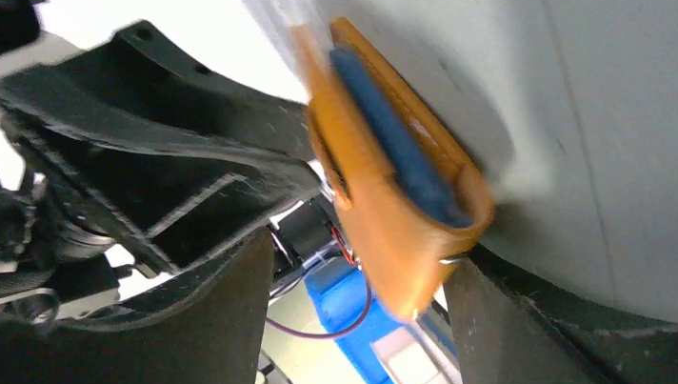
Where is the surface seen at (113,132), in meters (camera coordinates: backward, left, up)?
(-0.154, 0.083, 0.022)

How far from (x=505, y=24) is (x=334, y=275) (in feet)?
2.555

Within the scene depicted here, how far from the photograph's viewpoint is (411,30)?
87mm

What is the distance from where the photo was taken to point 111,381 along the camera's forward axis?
5.5 centimetres

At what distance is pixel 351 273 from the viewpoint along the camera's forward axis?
2.612 feet

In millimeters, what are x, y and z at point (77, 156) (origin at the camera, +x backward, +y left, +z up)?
(-163, 102, 14)

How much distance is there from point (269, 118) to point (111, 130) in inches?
2.43

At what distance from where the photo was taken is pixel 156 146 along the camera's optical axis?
0.500ft

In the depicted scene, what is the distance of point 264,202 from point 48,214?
137mm

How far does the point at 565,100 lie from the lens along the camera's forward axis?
0.196 ft

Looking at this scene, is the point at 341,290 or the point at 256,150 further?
the point at 341,290

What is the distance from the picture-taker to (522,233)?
101 millimetres

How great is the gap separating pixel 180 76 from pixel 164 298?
0.135 metres

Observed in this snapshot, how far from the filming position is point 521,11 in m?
0.057

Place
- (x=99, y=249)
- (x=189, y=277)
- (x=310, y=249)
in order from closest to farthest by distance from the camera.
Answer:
(x=189, y=277) < (x=99, y=249) < (x=310, y=249)

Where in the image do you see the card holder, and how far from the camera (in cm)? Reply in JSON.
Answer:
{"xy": [380, 204], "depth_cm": 10.7}

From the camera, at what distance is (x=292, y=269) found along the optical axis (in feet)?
1.670

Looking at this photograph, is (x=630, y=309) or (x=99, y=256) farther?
(x=99, y=256)
